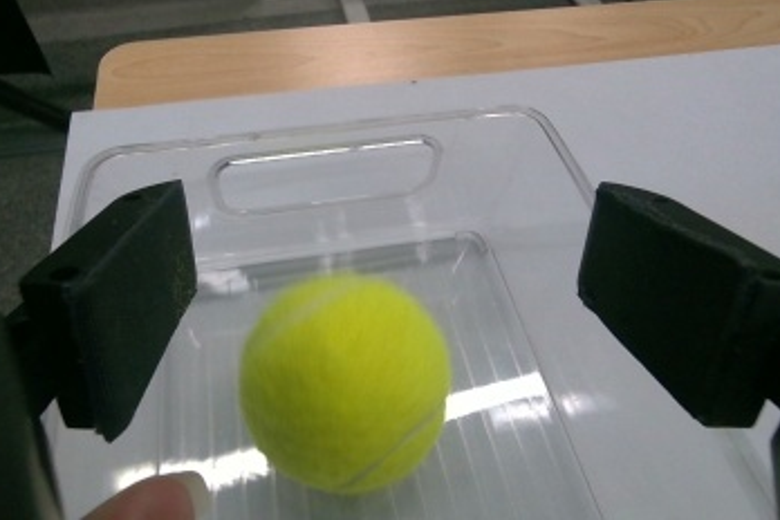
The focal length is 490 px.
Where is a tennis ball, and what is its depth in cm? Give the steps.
Location: (344, 357)
Endpoints: (345, 274), (345, 491)
Size in pixels = 491 - 274 = 217 px
Real size: about 6.5 cm
Depth = focal length * real size / size in pixels = 490 * 6.5 / 217 = 14.7 cm
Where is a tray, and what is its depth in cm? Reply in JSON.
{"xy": [438, 200], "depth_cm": 22.2}
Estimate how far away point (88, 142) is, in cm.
26.5
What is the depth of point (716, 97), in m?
0.310
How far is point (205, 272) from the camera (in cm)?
22.0
